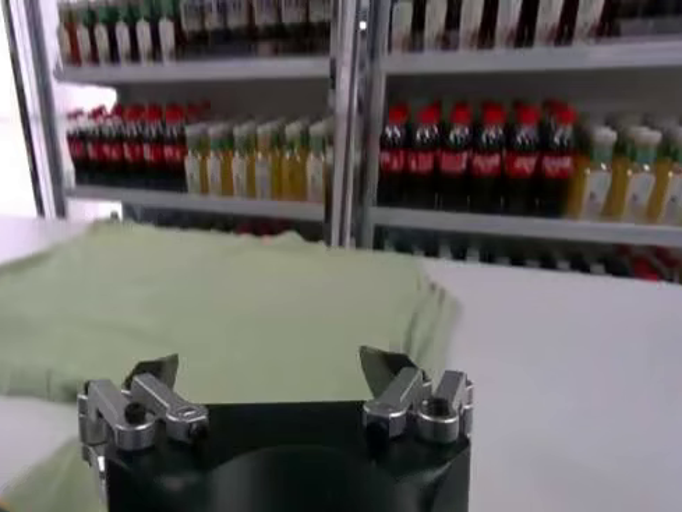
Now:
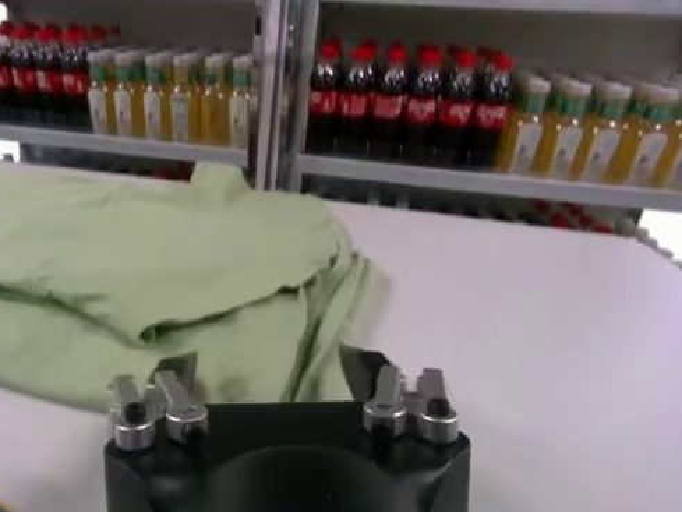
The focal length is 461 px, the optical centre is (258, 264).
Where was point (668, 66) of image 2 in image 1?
out of view
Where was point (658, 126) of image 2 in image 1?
out of view
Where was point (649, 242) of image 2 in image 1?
out of view
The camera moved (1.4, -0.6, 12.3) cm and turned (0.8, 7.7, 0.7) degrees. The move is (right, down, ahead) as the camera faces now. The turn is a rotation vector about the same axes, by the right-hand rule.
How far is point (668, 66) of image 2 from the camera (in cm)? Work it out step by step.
In image 1: out of view, so can't triangulate
Estimated depth ≈ 114.1 cm
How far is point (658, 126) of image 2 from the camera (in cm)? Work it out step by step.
In image 1: out of view, so can't triangulate
Estimated depth ≈ 89.9 cm
